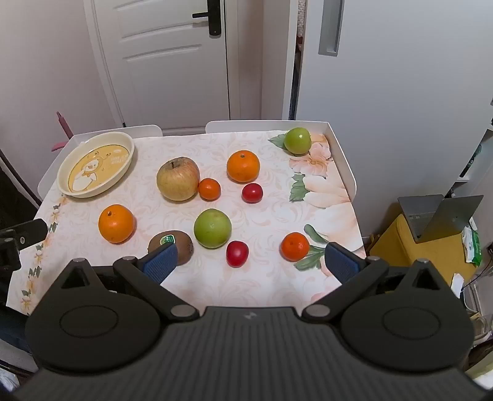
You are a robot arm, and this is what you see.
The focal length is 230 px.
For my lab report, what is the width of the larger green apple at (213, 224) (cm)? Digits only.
5.2
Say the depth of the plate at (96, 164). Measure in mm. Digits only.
432
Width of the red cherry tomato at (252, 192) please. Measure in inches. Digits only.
1.3
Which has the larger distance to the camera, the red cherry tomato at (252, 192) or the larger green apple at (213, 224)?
red cherry tomato
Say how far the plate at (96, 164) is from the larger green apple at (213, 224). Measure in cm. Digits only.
34.2
